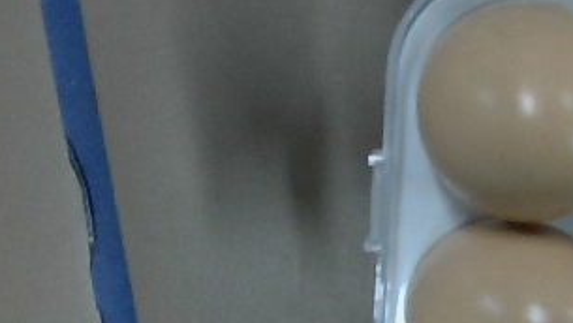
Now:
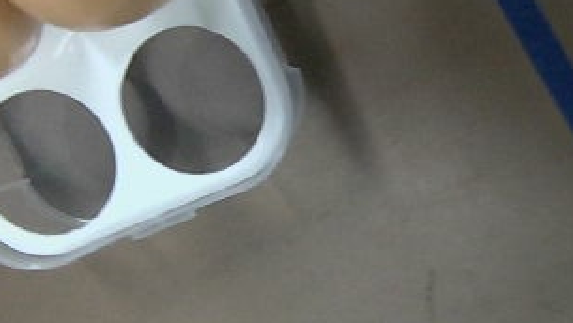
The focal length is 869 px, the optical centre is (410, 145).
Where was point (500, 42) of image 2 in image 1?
out of view
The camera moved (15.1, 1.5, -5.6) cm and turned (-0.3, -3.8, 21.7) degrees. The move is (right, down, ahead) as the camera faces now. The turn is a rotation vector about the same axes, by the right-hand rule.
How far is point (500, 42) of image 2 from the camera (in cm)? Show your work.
In image 1: out of view, so can't triangulate
Depth ≈ 26.0 cm
